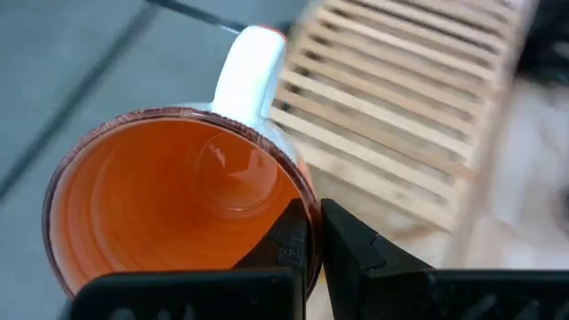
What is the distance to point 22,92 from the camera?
4.940 feet

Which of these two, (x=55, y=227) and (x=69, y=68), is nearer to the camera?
(x=55, y=227)

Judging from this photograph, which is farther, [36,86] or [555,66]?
[36,86]

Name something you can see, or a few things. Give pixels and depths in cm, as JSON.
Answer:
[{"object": "white handle", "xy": [249, 66], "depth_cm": 10.2}]

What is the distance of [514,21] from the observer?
0.359m

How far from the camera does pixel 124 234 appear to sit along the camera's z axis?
123mm

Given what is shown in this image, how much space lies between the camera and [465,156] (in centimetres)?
30.2

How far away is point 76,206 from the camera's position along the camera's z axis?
10.7 cm

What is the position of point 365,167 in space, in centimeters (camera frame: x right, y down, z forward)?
(8.3, 0.5, 30.7)

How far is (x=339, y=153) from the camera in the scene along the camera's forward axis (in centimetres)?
31.4

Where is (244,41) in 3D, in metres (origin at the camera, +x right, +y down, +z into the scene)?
(-0.016, -0.044, 0.104)

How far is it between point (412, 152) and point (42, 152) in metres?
1.669

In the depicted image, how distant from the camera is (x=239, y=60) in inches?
4.02

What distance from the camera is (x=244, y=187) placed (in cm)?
15.0

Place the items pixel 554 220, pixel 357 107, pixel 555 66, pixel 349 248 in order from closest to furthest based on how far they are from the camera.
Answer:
pixel 349 248 < pixel 357 107 < pixel 554 220 < pixel 555 66

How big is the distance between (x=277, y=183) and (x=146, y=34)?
6.242 ft

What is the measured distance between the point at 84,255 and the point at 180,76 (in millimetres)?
1619

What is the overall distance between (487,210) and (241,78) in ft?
1.613
